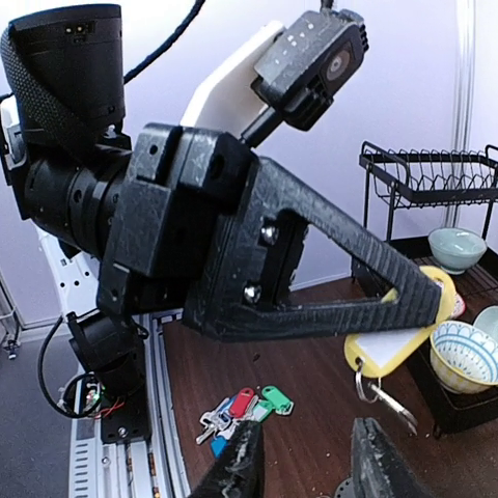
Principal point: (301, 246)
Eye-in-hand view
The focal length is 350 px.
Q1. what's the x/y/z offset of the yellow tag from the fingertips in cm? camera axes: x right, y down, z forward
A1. [2.9, -1.5, 3.2]

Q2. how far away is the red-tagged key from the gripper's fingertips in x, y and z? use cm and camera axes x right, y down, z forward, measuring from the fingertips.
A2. [-8.2, 15.6, 32.2]

